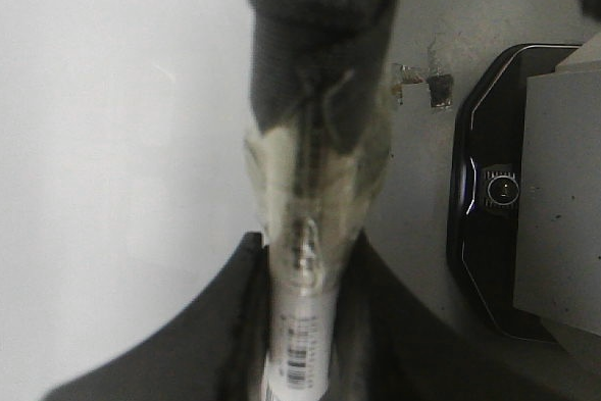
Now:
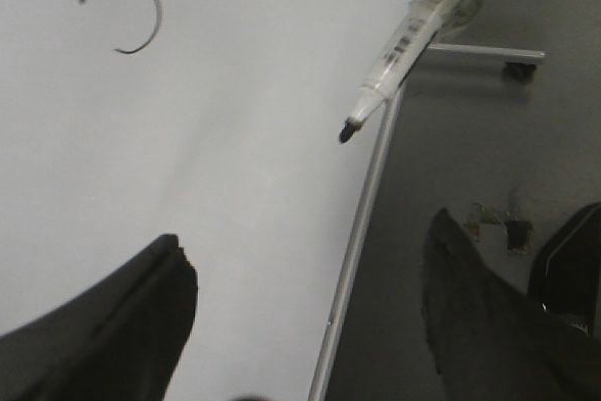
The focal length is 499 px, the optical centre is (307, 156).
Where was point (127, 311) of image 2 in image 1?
on the gripper
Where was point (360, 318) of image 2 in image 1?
hidden
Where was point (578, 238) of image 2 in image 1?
[500, 87]
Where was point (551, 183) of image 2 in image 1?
[469, 30]
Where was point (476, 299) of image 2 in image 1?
on the gripper
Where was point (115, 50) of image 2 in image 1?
out of view
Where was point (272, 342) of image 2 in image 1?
hidden
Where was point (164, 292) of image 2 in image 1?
on the gripper
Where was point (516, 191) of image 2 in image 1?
[435, 44]
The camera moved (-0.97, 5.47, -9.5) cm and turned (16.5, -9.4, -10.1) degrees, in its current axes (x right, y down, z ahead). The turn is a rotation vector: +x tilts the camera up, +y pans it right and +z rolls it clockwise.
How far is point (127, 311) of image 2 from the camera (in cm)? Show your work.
Same point in image 1: it moves with the camera, so can't triangulate
Depth ≈ 8.2 cm
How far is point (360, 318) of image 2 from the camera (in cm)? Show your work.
Same point in image 1: hidden, so can't triangulate
Depth ≈ 111.3 cm
